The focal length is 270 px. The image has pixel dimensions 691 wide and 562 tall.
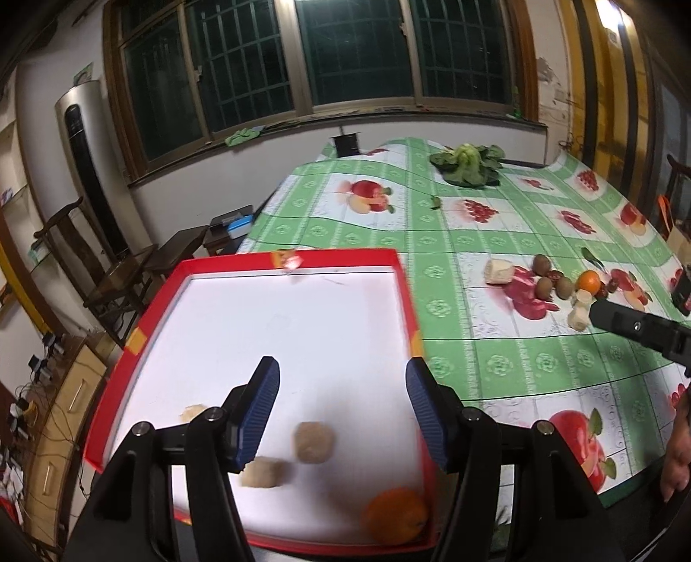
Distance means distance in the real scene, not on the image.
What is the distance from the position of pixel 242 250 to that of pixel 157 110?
182.1cm

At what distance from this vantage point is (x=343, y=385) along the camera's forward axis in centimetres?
18.7

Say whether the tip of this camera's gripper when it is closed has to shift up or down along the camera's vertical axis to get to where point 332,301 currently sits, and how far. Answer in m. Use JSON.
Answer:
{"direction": "up", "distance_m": 0.026}

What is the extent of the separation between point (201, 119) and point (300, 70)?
651 millimetres

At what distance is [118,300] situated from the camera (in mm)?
1111

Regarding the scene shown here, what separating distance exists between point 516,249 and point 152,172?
195.1cm

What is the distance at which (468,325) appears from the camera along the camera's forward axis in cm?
21.8

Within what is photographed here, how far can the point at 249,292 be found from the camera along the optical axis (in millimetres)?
276

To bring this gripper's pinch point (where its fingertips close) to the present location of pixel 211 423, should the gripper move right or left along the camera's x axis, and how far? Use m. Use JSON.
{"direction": "left", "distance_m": 0.041}

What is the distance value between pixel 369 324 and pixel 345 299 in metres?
0.040

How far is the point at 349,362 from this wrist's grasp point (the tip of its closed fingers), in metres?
0.074

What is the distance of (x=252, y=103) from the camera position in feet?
4.135

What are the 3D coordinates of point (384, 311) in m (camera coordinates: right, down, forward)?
(0.038, 0.017, 0.240)

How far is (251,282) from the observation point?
288 mm

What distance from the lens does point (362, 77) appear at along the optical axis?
43.85 inches

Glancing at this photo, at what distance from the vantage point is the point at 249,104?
4.140ft

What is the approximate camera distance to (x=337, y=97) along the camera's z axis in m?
1.191

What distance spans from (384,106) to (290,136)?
52.8 centimetres

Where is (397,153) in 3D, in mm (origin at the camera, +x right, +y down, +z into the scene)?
(116, -298, 506)

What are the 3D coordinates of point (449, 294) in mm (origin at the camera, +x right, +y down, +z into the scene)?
(107, 1, 252)

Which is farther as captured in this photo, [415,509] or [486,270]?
[486,270]

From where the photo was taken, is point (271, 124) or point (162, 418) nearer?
point (162, 418)

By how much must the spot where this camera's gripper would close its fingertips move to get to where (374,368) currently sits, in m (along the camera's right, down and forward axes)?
(0.024, 0.022, 0.066)

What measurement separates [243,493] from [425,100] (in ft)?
5.236

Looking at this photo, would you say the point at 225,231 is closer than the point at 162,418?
No

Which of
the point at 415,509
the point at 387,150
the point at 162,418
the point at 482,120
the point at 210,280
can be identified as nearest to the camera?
the point at 415,509

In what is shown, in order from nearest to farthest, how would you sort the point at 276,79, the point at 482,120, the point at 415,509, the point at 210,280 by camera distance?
the point at 415,509 → the point at 210,280 → the point at 482,120 → the point at 276,79
